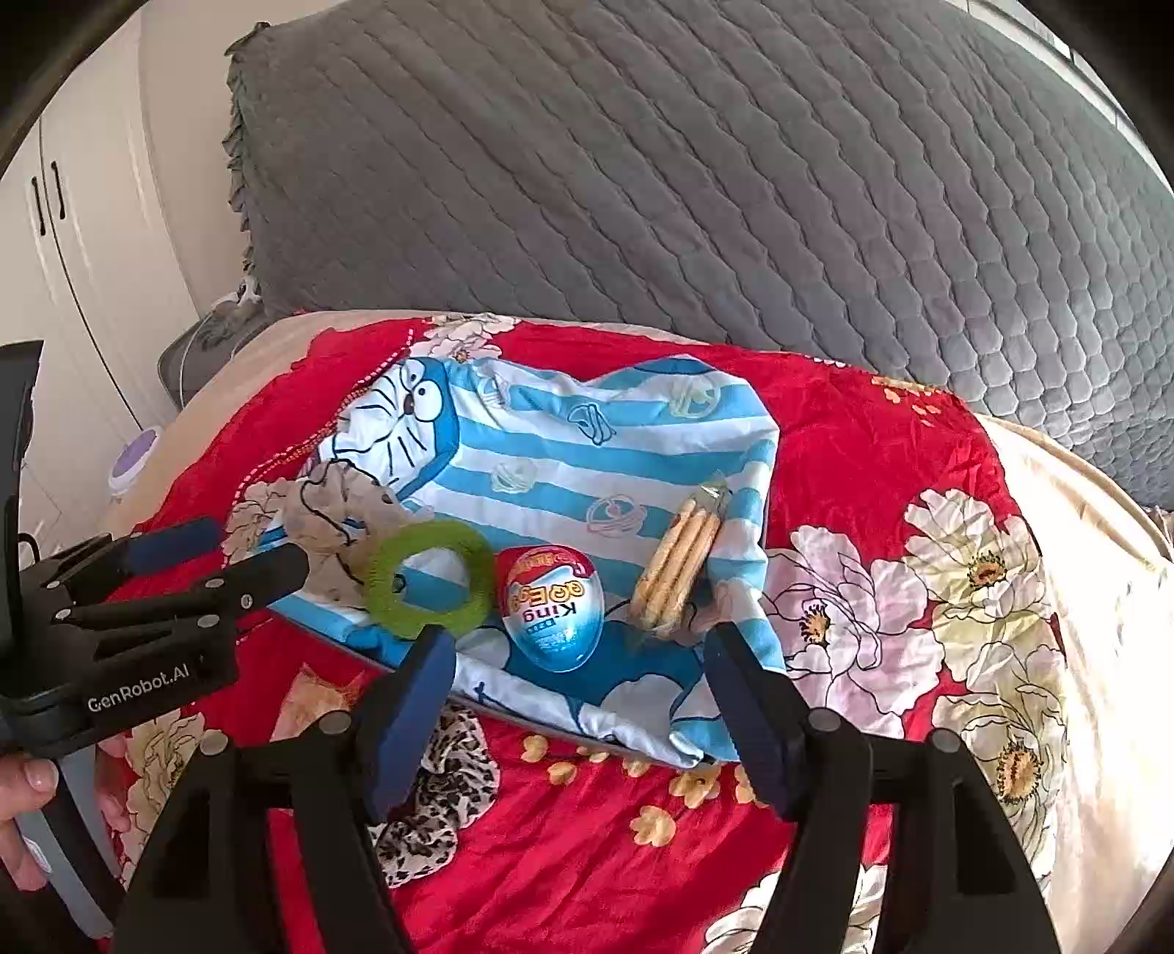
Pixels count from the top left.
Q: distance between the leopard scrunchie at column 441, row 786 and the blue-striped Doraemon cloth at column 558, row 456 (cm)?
23.3cm
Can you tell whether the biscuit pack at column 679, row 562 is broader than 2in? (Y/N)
N
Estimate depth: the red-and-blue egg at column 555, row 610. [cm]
20.8cm
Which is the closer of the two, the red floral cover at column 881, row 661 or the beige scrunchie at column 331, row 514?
the red floral cover
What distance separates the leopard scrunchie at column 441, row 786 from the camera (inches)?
7.0in
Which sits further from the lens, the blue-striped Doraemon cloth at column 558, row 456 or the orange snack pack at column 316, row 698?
the blue-striped Doraemon cloth
